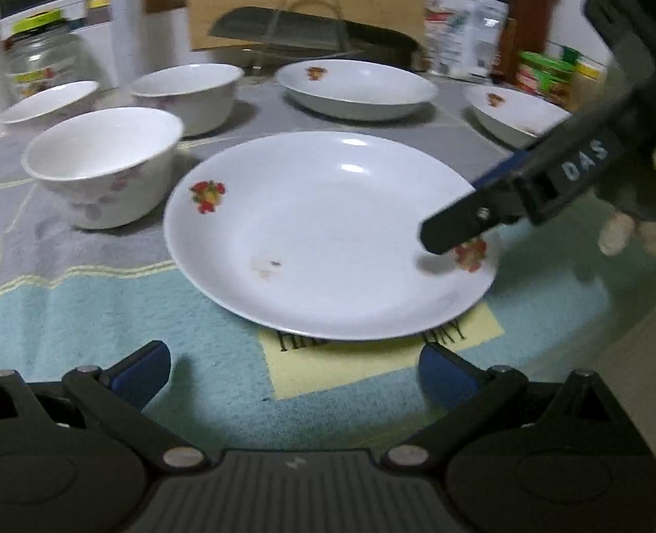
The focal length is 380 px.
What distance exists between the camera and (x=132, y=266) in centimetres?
20.2

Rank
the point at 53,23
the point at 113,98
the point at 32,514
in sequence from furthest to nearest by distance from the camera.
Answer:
the point at 113,98 > the point at 53,23 > the point at 32,514

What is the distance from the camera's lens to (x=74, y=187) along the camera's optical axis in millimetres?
171

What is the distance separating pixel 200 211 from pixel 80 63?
37.9 centimetres

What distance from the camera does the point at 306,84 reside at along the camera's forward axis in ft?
1.396

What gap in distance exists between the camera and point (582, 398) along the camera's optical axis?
76mm

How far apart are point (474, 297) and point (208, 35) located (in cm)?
44.5

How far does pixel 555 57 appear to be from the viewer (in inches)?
22.10

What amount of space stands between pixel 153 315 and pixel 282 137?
0.503 ft

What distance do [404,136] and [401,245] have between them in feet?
0.575

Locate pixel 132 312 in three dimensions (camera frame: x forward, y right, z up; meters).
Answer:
(0.180, -0.101, -0.025)

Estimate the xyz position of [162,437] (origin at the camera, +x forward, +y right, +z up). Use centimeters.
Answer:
(6.5, -3.2, -3.4)

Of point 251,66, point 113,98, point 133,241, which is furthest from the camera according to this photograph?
point 251,66

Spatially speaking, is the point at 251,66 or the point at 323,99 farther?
the point at 251,66

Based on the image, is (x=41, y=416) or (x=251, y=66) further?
(x=251, y=66)

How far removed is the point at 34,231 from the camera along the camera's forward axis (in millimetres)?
215

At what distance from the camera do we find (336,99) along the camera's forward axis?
332 mm

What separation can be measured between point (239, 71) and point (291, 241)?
8.25 inches

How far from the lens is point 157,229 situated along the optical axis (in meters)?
0.227

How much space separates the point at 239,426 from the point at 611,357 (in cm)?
20.4

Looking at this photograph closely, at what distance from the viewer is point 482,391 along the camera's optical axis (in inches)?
3.32

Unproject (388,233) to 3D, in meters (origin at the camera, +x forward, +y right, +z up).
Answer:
(0.231, 0.037, 0.020)

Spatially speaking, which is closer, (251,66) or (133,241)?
(133,241)
